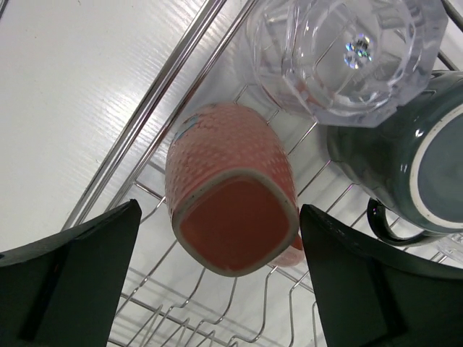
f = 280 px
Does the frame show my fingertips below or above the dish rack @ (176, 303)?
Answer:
Above.
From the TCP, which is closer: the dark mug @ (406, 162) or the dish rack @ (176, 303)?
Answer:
The dark mug.
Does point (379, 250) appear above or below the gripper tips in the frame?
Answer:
Below.
